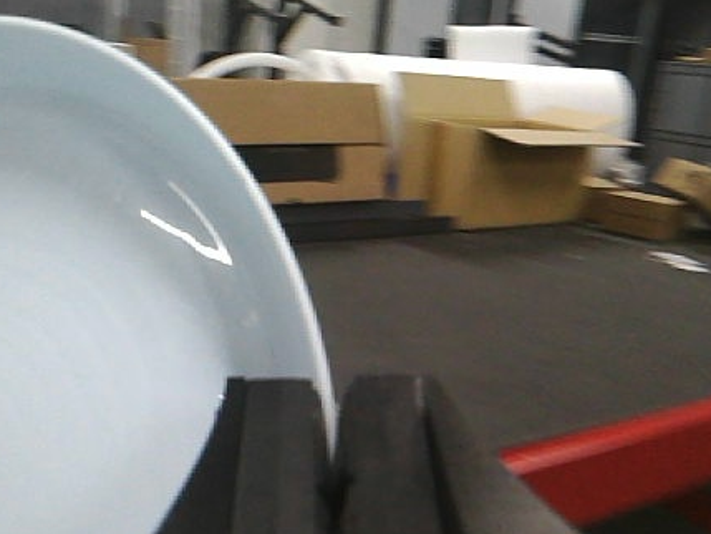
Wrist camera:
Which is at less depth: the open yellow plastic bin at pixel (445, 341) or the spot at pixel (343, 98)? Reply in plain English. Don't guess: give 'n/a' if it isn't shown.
n/a
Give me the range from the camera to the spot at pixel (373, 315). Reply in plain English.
About 1235 mm.
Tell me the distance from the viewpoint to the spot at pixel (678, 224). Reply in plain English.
Close to 1977 mm.
